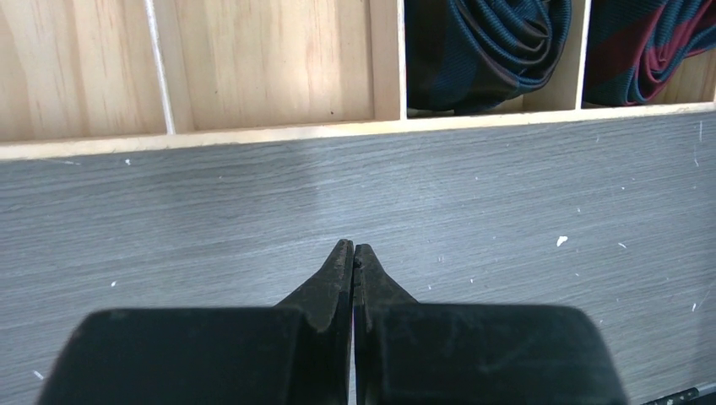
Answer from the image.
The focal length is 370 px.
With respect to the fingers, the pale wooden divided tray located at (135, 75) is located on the left.
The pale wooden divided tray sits 19 centimetres from the camera.
